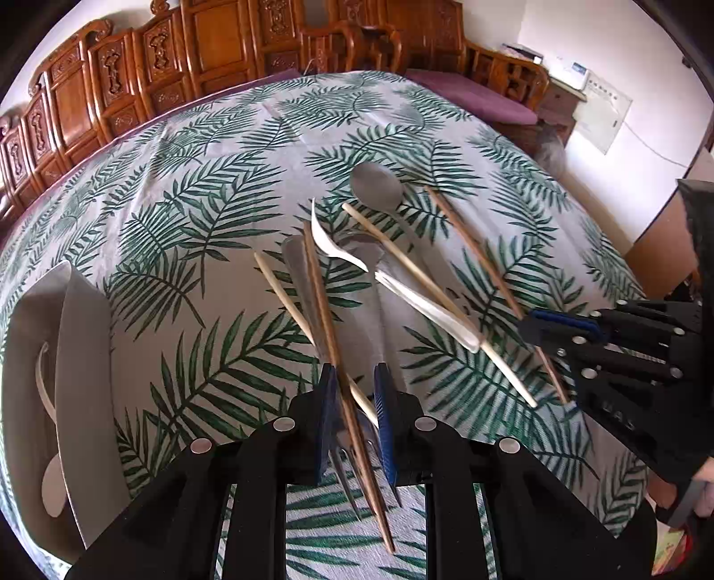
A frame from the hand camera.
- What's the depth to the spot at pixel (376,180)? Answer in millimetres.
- 210 mm
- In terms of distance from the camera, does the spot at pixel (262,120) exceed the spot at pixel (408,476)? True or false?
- True
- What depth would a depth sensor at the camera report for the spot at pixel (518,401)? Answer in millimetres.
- 138 mm
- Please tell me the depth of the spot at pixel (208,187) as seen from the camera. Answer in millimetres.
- 224 mm
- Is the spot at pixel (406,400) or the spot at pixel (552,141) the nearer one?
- The spot at pixel (406,400)
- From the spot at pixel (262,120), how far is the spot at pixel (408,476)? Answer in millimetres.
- 410 mm
